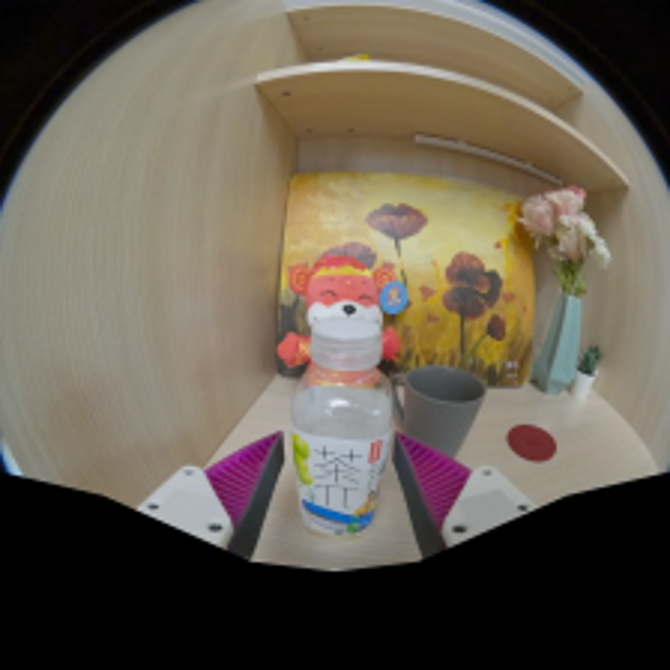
Range to point (456,423), in meters? Leave out the unit. 0.215
I'd like the distance from the camera to point (192,342). In meters, please. Leave out the unit. 0.237
Which one is farther, camera-wise: point (348,186) or point (282,527)? point (348,186)
